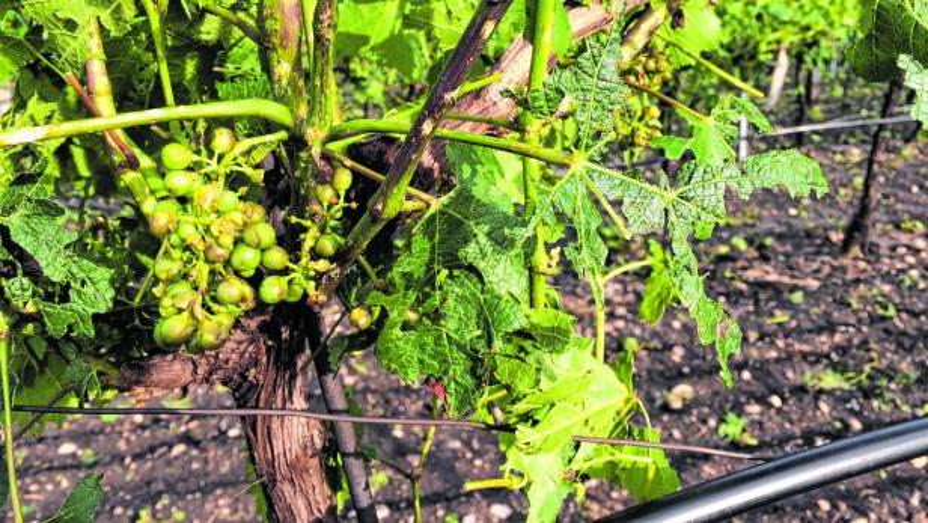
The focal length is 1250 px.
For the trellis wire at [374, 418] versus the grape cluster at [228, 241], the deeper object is the trellis wire.
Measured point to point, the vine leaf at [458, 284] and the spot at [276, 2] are 0.16 metres apart.
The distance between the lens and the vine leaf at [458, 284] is 0.60 metres.
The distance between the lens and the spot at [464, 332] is 0.60 metres.
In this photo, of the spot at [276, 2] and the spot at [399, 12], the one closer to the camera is the spot at [276, 2].
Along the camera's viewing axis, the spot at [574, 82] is 0.55 metres out.
